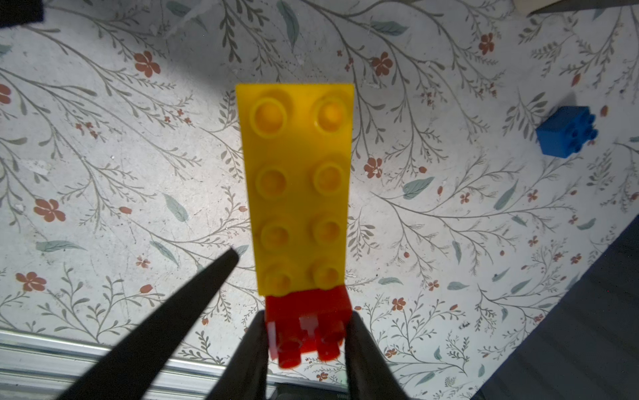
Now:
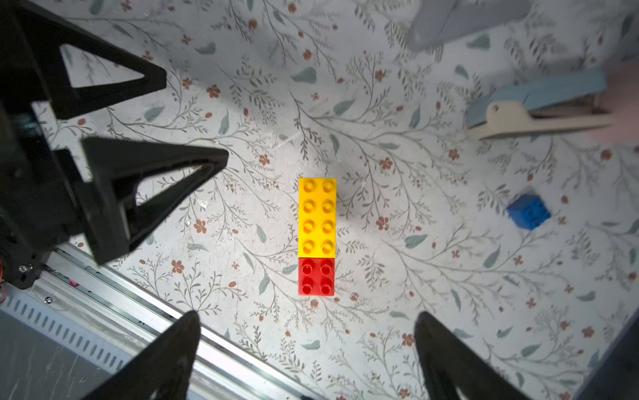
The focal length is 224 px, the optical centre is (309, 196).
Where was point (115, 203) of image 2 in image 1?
moved
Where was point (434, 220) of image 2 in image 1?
[445, 155]
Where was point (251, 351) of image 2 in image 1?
[200, 359]
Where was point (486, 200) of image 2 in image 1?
[515, 119]
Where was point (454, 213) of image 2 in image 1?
[472, 142]
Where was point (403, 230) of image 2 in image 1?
[402, 175]
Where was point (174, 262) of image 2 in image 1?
[21, 276]
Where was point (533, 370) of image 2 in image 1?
[517, 303]
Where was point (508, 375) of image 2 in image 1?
[493, 314]
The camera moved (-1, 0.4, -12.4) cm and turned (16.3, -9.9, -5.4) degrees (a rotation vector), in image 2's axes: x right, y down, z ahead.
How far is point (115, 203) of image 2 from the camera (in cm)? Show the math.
In image 1: it moved, so can't triangulate
Depth by eye ≈ 10.2 cm
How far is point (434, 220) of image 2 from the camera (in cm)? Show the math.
In image 1: (445, 155)
Lens distortion: small
With the camera's turn undone = (445, 155) rotated by (-16.3, 9.9, 5.4) degrees = (505, 235)
Shift in x = 505 - 434 = 71 px
Pixels from centre = 505 - 309 = 196 px
Depth = (focal length × move right - pixels from centre × move ahead) / shift = (224 × (-1) - 196 × (-12.4)) / 71 = (-224 - (-2430.4)) / 71 = 2206.4 / 71 = 31.1 cm
